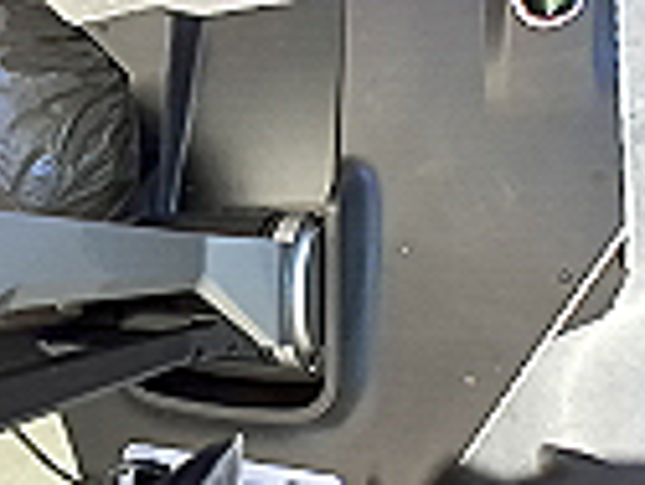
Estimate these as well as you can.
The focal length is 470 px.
Query: What's the distance to the bag near (28, 136) from the camera position? Measure in m.
Result: Roughly 0.311 metres
Query: How much farther from the viewer is pixel (281, 28) than pixel (224, 250)? Measure in m.
Result: Roughly 0.189 metres
Query: Does pixel (368, 353) sit beyond the 0.2 metres mark from the camera?
Result: Yes
Query: please estimate depth for pixel (69, 38)
Measure in m.
Result: Roughly 0.329 metres
Query: So how far away from us is pixel (410, 301) in this picture? Measure in m.
Result: Roughly 0.372 metres
Query: pixel (461, 172) further than 0.5 metres from cam
Result: No
Query: How far from the camera would you say pixel (343, 198) is? Measure in m.
Result: Roughly 0.388 metres
Query: dist the bag near (28, 136) to pixel (224, 250)? Measure in m.
Result: Roughly 0.161 metres
